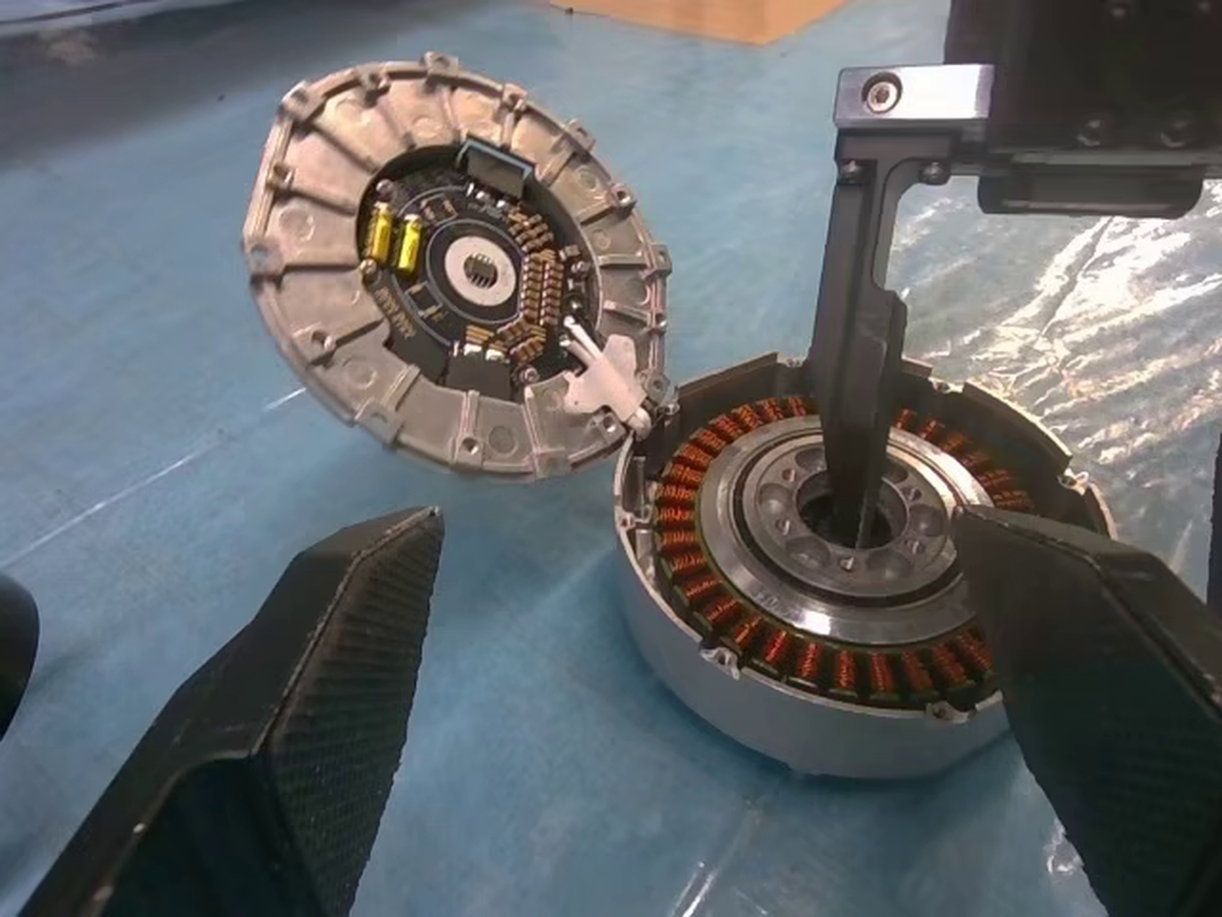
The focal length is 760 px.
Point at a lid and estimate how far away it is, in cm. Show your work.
Pixel: (461, 276)
Endpoints: (253, 197), (662, 333)
Size in the image = √((662 - 253)² + (333 - 197)²) = 431 px
Real size ≈ 8.7 cm
Depth = focal length × real size / size in the image = 760 × 8.7 / 431 = 15.3 cm
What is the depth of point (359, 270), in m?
0.14
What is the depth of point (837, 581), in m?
0.14
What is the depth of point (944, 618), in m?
0.14
